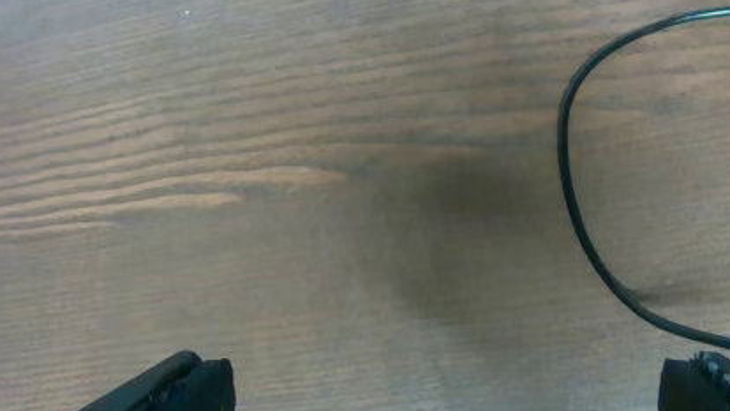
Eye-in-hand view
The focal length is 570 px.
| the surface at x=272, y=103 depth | 13 in |
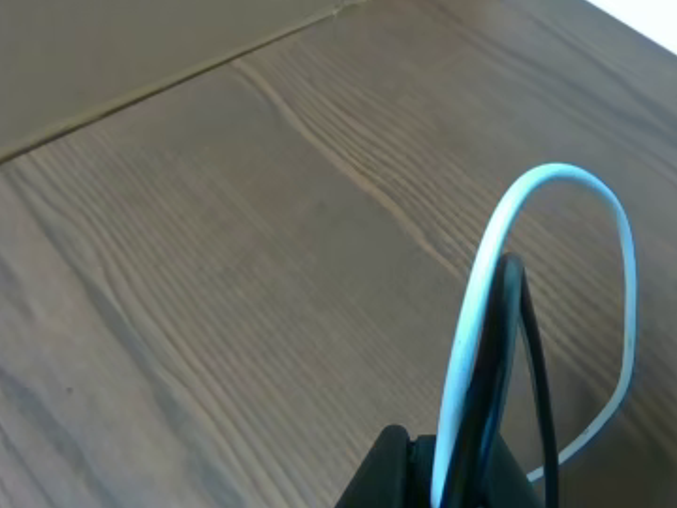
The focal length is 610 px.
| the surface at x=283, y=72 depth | 22 in |
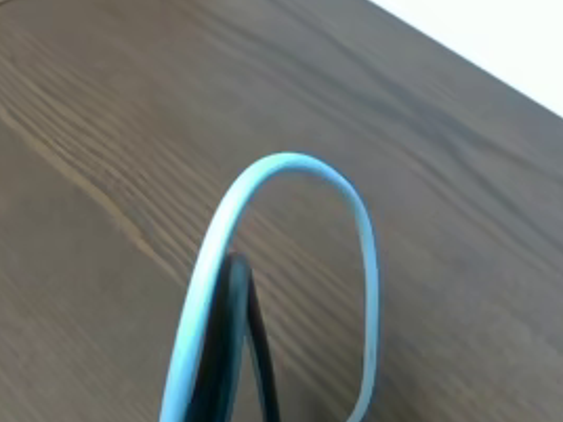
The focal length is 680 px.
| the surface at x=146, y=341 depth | 15 in |
